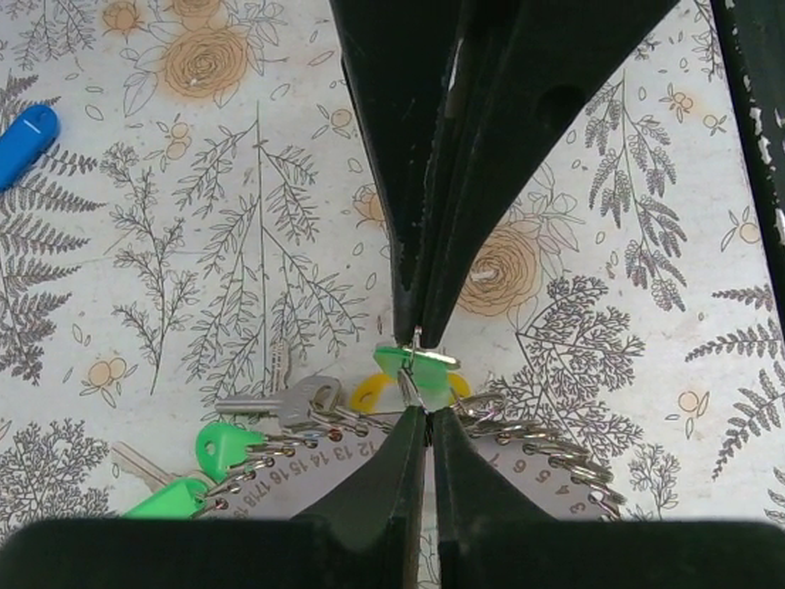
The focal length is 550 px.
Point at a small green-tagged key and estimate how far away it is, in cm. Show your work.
Pixel: (220, 447)
Opposite edges: (200, 466), (241, 428)
Size in pixels = √((241 − 200)² + (466 − 428)²) = 56 px
Physical size ≈ 2.1 cm
Depth = focal length × physical size ÷ size in pixels = 550 × 2.1 ÷ 56 = 20.6 cm
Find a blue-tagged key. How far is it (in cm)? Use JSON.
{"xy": [31, 134], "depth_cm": 25.2}
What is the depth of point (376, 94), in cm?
9.0
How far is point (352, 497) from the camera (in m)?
0.09
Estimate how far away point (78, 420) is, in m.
0.22
